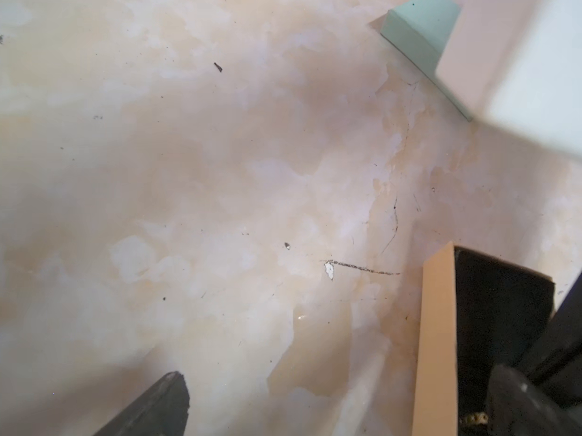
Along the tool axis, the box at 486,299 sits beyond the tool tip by 3.3 cm.
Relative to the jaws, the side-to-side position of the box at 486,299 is 5.9 cm right.
